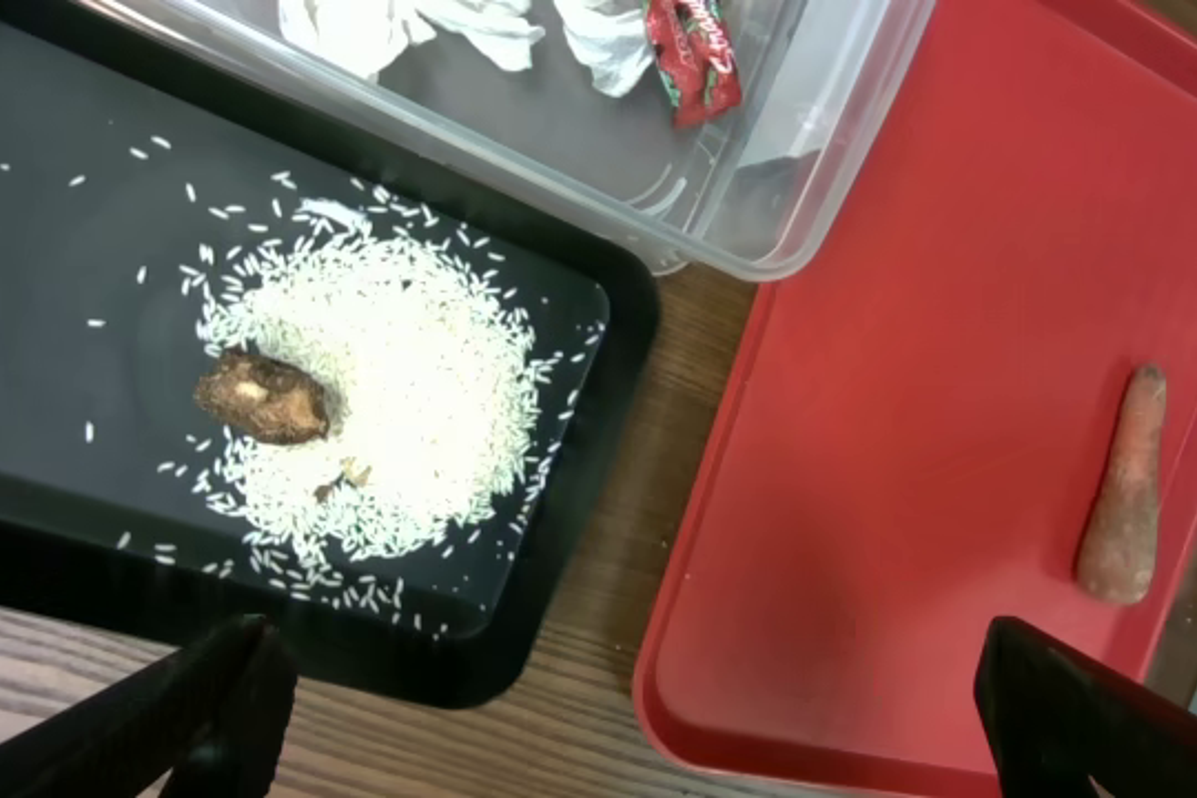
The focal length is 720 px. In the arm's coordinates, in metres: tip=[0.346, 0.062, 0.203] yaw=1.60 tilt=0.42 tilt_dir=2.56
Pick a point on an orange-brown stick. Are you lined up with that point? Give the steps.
Orange-brown stick: pixel (1113, 557)
Where the gripper would land: (504, 425)
Gap right in the image ≈ 0.309 m
Gap up in the image ≈ -0.074 m
Image right, in the arm's axes = (cos(yaw), sin(yaw)) = (cos(1.60), sin(1.60)) = (-0.029, 1.000)
Image up, in the arm's axes = (-sin(yaw), cos(yaw)) = (-1.000, -0.029)
Move = gap right × image right + gap up × image up = 0.309 × (-0.029, 1.000) + (-0.074) × (-1.000, -0.029) = (0.065, 0.311) m
Target = tip + move = (0.346, 0.062) + (0.065, 0.311) = (0.411, 0.373) m
Length of the move = √(0.065² + 0.311²) = 0.318 m
Lined up (within 0.02 m)? 0.318 ≥ 0.02, so no
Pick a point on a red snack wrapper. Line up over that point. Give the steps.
Red snack wrapper: pixel (690, 41)
Where the gripper would land: (504, 425)
Gap right in the image ≈ 0.066 m
Gap up in the image ≈ 0.147 m
Image right, in the arm's axes = (cos(yaw), sin(yaw)) = (cos(1.60), sin(1.60)) = (-0.029, 1.000)
Image up, in the arm's axes = (-sin(yaw), cos(yaw)) = (-1.000, -0.029)
Move = gap right × image right + gap up × image up = 0.066 × (-0.029, 1.000) + 0.147 × (-1.000, -0.029) = (-0.149, 0.062) m
Target = tip + move = (0.346, 0.062) + (-0.149, 0.062) = (0.197, 0.124) m
Length of the move = √((-0.149)² + 0.062²) = 0.161 m
Lined up already (within 0.02 m)? 0.161 ≥ 0.02, so no
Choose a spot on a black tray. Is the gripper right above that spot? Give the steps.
Black tray: pixel (36, 495)
Where the gripper would land: (504, 425)
Gap right in the image ≈ -0.168 m
Gap up in the image ≈ -0.021 m
Image right, in the arm's axes = (cos(yaw), sin(yaw)) = (cos(1.60), sin(1.60)) = (-0.029, 1.000)
Image up, in the arm's axes = (-sin(yaw), cos(yaw)) = (-1.000, -0.029)
Move = gap right × image right + gap up × image up = -0.168 × (-0.029, 1.000) + (-0.021) × (-1.000, -0.029) = (0.026, -0.167) m
Target = tip + move = (0.346, 0.062) + (0.026, -0.167) = (0.372, -0.105) m
Length of the move = √(0.026² + (-0.167)²) = 0.169 m
Lined up (within 0.02 m)? 0.169 ≥ 0.02, so no
